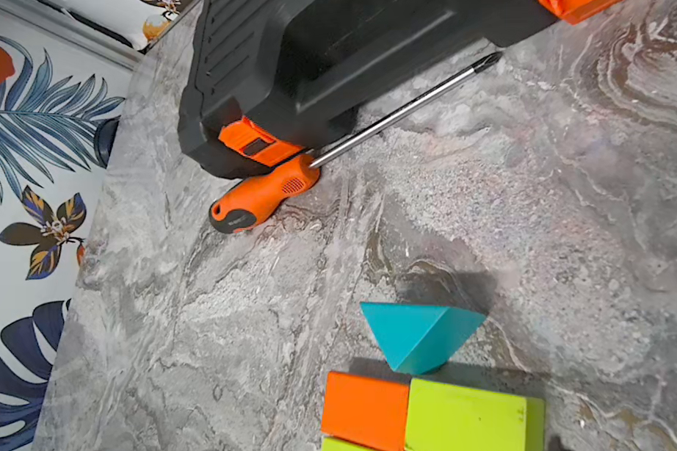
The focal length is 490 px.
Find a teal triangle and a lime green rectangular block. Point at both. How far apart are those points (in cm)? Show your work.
Teal triangle: pixel (422, 333), depth ≈ 21.7 cm
Lime green rectangular block: pixel (476, 431), depth ≈ 20.2 cm
Difference across the image ≈ 4.0 cm
Depth difference = 21.7 - 20.2 = 1.5 cm
Distance = √(difference across the image² + depth difference²) = √(4.0² + 1.5²) = 4.3 cm
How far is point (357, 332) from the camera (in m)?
0.288
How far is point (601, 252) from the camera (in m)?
0.202
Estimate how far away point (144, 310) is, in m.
0.512
